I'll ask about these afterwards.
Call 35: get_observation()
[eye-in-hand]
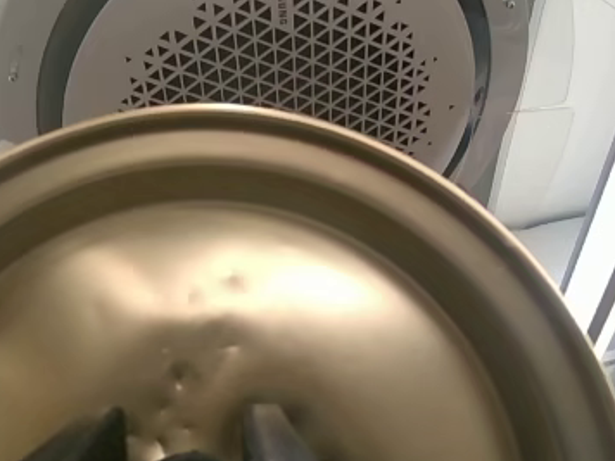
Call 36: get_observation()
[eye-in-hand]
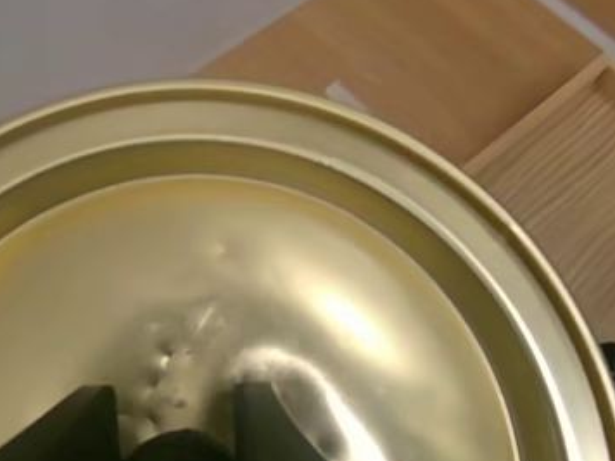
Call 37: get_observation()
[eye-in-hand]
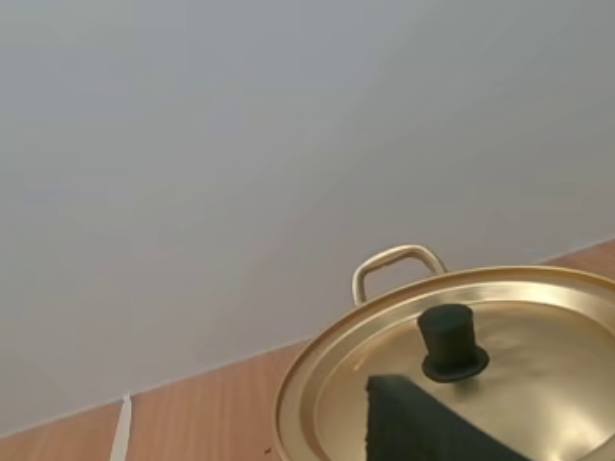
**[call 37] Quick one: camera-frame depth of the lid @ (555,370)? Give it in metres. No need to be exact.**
0.3 meters

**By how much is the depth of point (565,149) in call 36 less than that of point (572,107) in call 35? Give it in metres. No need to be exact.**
1.2 meters

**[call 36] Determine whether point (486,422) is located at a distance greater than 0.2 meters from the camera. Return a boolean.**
false

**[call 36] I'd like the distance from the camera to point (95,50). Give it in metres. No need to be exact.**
0.3 meters

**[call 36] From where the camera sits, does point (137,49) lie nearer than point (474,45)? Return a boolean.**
true

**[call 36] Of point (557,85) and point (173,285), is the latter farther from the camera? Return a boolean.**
false

